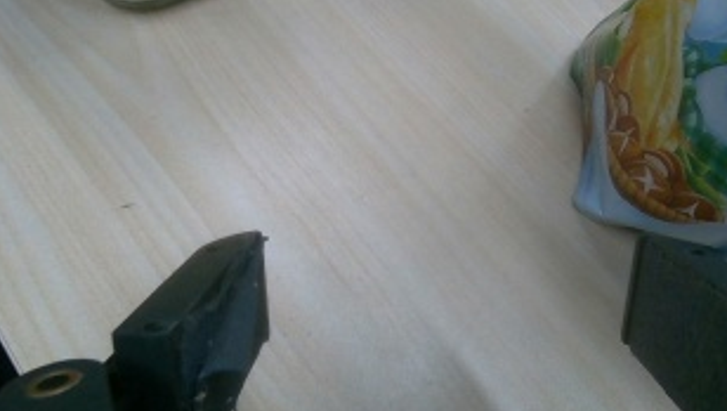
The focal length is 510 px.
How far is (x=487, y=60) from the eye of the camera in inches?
7.67

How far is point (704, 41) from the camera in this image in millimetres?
122

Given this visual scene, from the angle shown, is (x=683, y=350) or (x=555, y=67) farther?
(x=555, y=67)

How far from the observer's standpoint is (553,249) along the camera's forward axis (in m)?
0.16

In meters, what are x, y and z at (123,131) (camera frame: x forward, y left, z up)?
(0.157, 0.070, 0.022)

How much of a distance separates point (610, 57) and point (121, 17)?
15.8 centimetres

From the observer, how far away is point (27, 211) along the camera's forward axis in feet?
0.46

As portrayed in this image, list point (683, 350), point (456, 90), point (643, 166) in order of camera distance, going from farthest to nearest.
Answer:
point (456, 90) > point (643, 166) > point (683, 350)

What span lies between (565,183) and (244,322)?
0.419 feet

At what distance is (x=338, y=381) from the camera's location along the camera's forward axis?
0.13 m

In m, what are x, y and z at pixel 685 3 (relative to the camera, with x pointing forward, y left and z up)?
(0.132, -0.085, 0.053)

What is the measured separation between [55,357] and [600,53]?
0.580ft

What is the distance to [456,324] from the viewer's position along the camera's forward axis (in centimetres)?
14.3

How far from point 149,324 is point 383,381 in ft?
0.26

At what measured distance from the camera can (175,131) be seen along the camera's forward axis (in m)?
0.16

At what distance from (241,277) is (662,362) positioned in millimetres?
73

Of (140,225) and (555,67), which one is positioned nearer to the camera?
(140,225)

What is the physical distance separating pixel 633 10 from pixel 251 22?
12.4cm

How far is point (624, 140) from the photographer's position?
0.476ft

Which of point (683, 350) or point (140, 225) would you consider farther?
point (140, 225)

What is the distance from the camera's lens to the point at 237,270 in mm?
83

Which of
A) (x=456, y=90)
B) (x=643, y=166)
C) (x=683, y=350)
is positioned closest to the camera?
(x=683, y=350)

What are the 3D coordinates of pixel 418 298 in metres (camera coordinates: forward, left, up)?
(0.144, -0.016, -0.027)
